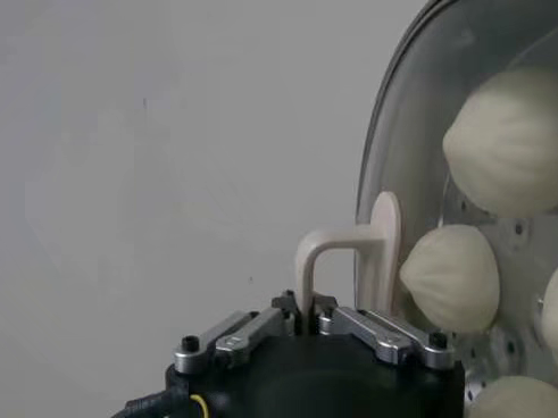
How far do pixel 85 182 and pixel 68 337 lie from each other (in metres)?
0.214

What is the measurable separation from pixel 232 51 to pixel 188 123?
0.105 metres

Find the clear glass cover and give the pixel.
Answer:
[416,125]

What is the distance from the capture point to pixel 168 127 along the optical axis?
0.480m

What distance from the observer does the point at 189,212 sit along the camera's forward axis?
1.599 feet

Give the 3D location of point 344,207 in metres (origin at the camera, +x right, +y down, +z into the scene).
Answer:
(0.086, -0.002, 0.487)

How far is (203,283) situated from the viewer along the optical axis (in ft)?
1.623

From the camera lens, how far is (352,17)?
46.4 centimetres

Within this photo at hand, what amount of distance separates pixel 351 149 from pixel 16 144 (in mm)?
438

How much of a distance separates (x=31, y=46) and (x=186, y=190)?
0.887 feet

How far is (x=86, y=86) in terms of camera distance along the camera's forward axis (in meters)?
0.481

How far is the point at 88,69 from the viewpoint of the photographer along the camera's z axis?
1.570ft

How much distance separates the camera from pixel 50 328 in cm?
50.6

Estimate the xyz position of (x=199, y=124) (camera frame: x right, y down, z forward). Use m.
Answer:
(-0.101, -0.107, 0.478)

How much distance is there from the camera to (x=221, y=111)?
47.6cm
